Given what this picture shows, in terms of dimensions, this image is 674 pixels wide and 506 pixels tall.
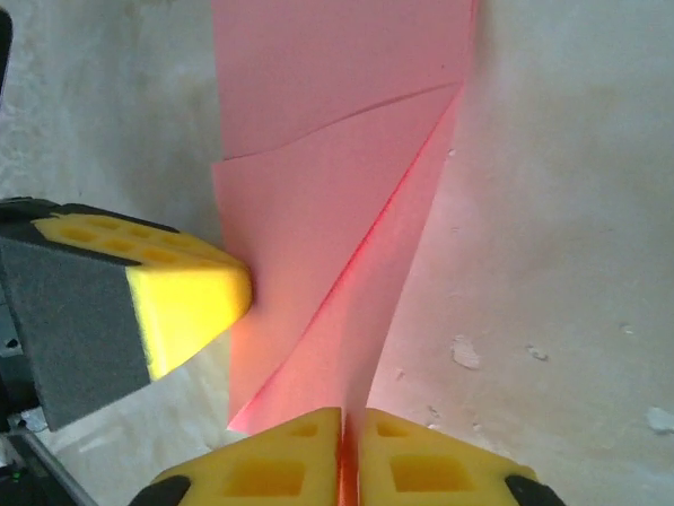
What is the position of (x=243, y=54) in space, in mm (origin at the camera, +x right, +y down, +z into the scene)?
(-31, -67, 151)

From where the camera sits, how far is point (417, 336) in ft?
0.356

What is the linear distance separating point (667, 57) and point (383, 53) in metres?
0.061

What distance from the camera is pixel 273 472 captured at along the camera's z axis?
0.071 meters

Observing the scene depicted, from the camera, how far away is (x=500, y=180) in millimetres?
92

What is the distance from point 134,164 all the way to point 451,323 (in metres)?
0.176

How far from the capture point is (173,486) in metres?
0.061

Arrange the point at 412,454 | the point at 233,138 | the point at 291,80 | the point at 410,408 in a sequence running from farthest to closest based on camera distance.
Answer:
the point at 233,138, the point at 291,80, the point at 410,408, the point at 412,454

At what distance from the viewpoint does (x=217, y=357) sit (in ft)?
0.564

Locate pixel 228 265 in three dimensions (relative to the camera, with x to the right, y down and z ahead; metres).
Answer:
(-0.035, 0.004, 0.143)

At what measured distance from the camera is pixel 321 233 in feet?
0.424

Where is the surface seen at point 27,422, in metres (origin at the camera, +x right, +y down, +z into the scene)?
(-0.093, 0.051, 0.133)

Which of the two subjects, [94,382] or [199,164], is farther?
[199,164]

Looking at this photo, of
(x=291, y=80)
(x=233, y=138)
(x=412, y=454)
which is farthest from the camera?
(x=233, y=138)

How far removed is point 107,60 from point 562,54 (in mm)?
226

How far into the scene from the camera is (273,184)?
143 mm

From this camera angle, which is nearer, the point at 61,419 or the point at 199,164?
the point at 61,419

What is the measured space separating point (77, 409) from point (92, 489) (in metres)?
0.207

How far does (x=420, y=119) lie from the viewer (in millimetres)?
105

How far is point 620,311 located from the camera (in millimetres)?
78

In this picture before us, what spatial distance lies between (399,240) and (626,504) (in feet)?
0.230

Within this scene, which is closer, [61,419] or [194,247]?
[61,419]

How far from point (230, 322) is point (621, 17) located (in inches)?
4.95
